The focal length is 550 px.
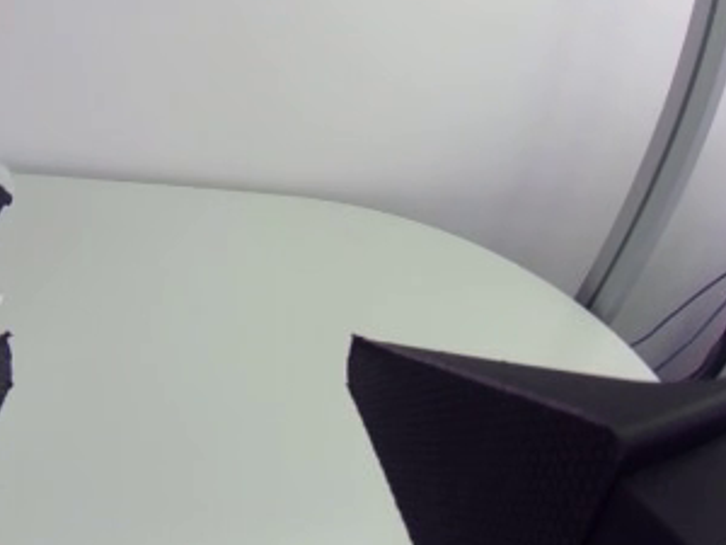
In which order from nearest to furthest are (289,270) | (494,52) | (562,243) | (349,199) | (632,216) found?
(289,270), (632,216), (494,52), (349,199), (562,243)

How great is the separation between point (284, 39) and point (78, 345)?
44.8 centimetres

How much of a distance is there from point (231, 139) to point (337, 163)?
16.0cm

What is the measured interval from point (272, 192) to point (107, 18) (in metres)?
0.343

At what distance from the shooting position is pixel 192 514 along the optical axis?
1.258 feet

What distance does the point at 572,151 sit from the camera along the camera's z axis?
890 millimetres

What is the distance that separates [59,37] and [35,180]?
20.8cm

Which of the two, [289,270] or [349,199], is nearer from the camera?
[289,270]

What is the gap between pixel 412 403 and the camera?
3.58 inches

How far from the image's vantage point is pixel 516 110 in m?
0.811

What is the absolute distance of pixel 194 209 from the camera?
70.0 centimetres

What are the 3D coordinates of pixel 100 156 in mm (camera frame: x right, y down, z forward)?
(-359, -161, 687)

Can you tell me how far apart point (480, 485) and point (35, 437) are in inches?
16.86

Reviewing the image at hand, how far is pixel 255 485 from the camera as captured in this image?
422 mm

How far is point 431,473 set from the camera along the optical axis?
0.277 feet

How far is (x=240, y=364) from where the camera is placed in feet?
1.695

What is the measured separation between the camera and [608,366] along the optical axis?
0.666 m

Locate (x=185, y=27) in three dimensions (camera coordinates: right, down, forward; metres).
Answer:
(-0.208, -0.303, 0.607)

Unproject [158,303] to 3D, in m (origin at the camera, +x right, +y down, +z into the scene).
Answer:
(-0.211, 0.035, 0.547)

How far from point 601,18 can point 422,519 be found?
2.849ft

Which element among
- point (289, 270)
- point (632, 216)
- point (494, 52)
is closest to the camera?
point (289, 270)

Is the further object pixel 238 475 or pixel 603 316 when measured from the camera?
pixel 603 316

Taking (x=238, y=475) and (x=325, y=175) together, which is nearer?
(x=238, y=475)
